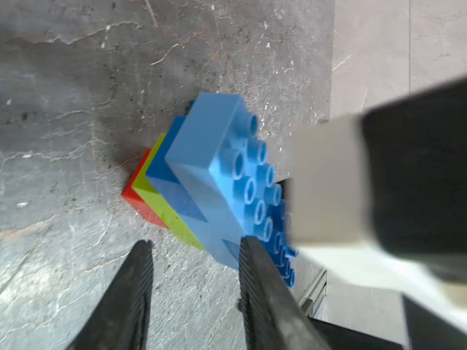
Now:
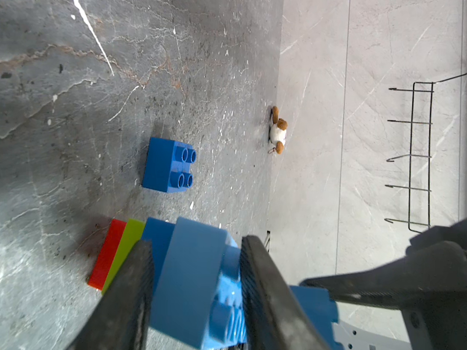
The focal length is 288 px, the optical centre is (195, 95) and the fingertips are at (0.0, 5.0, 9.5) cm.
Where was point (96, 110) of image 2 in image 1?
[141, 50]
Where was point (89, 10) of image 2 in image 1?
out of view
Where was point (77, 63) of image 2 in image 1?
[126, 6]
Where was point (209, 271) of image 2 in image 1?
[219, 125]
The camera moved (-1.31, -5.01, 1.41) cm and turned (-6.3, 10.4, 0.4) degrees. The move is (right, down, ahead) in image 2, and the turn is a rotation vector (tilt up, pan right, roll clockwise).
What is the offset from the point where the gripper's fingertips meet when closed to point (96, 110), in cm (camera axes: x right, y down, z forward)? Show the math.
Same point in image 1: (141, 50)
Lens distortion: small
Corrected for the turn = (141, 50) rotated by (6.3, -10.4, -0.4) degrees = (82, 14)
Disparity in y = 14 - 110 = -96 px
Pixels from centre = 14 - 95 = -81 px
Depth = (focal length * move down - pixels from centre * move ahead) / disparity = (288 * (-5.01) - (-81) * 1.41) / (-96) = (-1442.88 - (-114.21)) / (-96) = -1328.67 / (-96) = 13.8 cm
Right of the camera = (x - centre x) * depth / focal length = (96 - 195) * 13.8 / 288 = -4.7 cm
Down from the camera = (y - centre y) * depth / focal length = (110 - 95) * 13.8 / 288 = 0.7 cm
From the fingertips = (right, down, depth) - fingertips = (-4.7, 0.7, 13.8) - (0.0, 5.0, 9.5) = (-4.7, -4.3, 4.3) cm
Between the fingers? no
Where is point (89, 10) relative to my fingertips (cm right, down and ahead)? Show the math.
Same point in image 1: out of view, so can't triangulate
Estimated depth ≈ 13.7 cm
Right of the camera ≈ -5.1 cm
Down from the camera ≈ -3.8 cm
From the fingertips = (right, down, depth) - fingertips = (-5.1, -3.8, 13.7) - (0.0, 5.0, 9.5) = (-5.1, -8.8, 4.2) cm
Between the fingers? no
